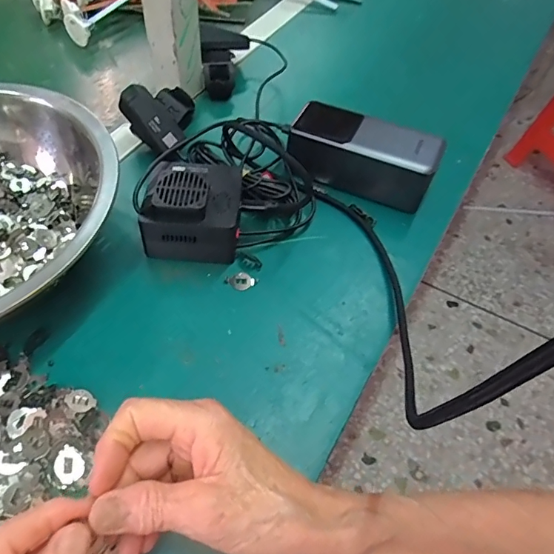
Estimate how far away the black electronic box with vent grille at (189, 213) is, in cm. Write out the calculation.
Edge pixels: (139, 213), (240, 213)
Physical size: about 8.4 cm
Size in the image = 240 - 139 = 101 px
Focal length: about 440 px
Depth = focal length * physical size / size in the image = 440 * 8.4 / 101 = 36.6 cm
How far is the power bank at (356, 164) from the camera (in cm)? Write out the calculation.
Edge pixels: (290, 130), (432, 178)
Physical size: about 13.6 cm
Size in the image = sqrt((432 - 290)^2 + (178 - 130)^2) = 150 px
Depth = focal length * physical size / size in the image = 440 * 13.6 / 150 = 39.9 cm
